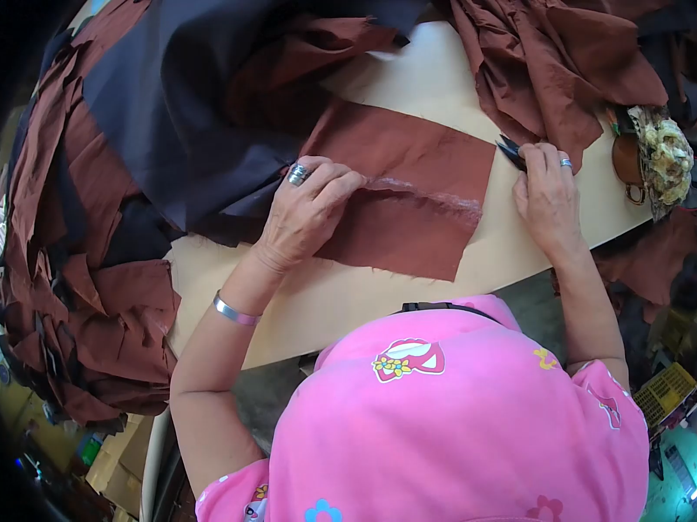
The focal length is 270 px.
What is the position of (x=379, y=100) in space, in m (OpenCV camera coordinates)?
(0.025, -0.160, 0.230)

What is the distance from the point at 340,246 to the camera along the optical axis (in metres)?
0.286

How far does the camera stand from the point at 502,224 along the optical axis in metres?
0.263

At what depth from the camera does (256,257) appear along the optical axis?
0.248 meters

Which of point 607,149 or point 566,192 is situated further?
point 607,149

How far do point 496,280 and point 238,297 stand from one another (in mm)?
292

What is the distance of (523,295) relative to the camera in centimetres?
108.8

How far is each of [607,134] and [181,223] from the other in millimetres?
527

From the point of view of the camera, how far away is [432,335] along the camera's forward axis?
0.743ft

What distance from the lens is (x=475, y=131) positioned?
0.230 m

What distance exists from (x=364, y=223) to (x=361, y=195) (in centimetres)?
3.1

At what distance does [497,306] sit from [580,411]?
7.28 inches

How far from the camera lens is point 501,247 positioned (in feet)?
0.897

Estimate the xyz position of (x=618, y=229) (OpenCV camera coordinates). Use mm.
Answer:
(400, -56, 243)

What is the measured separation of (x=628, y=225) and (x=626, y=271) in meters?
0.198

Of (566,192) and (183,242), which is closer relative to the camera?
(566,192)

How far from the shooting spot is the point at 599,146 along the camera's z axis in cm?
20.5

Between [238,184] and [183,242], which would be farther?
[183,242]

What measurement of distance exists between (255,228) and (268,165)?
0.211ft

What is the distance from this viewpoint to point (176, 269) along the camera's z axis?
32.0 cm

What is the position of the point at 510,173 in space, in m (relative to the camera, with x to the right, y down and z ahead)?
(0.173, -0.099, 0.241)
